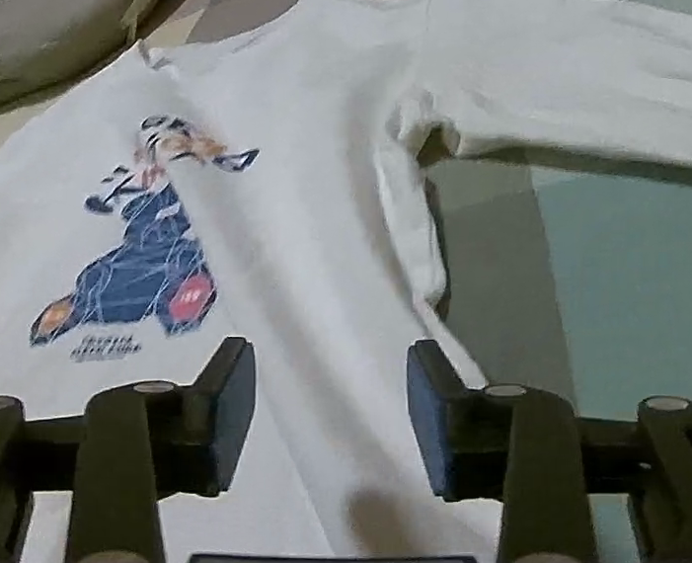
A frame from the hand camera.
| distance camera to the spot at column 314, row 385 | 0.253 m |
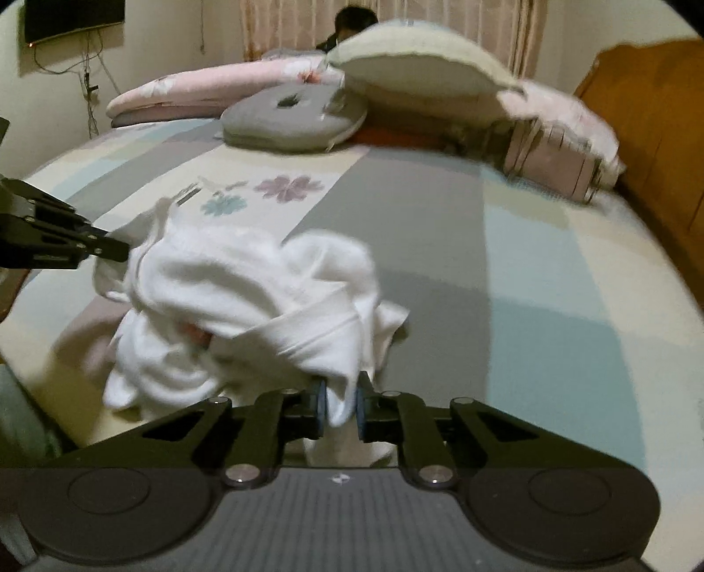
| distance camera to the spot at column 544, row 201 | 0.525 m |
